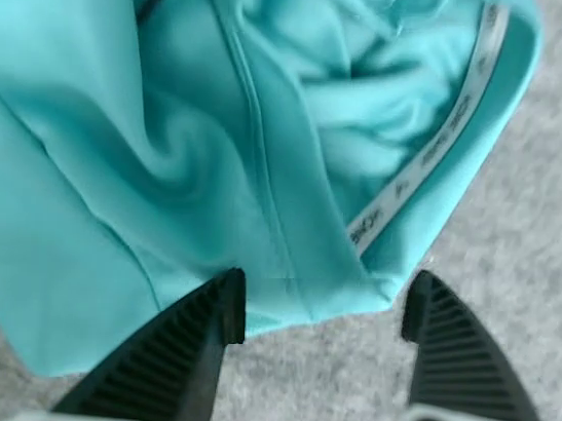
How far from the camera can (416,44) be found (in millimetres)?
135

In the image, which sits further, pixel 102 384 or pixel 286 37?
pixel 286 37

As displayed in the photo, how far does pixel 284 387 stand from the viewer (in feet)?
0.519

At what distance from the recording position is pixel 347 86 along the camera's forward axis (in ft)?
0.443

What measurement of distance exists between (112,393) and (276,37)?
100 millimetres

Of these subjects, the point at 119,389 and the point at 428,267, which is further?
the point at 428,267

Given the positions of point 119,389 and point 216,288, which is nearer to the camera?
point 119,389

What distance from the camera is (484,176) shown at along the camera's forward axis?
0.515ft

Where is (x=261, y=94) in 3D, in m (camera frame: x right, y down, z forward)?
(-0.006, -0.034, 0.135)

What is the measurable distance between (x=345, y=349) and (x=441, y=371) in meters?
0.072

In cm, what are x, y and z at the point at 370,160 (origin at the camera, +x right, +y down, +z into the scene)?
(2.7, -1.5, 14.0)

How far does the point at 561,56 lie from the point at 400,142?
0.072 m

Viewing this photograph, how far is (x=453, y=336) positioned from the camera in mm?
97

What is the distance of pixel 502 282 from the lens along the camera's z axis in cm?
15.7

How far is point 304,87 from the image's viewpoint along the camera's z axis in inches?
5.30

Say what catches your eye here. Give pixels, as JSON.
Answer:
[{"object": "white neck band", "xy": [431, 150]}]

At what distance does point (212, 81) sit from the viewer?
138 mm

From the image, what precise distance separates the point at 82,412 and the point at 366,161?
97mm
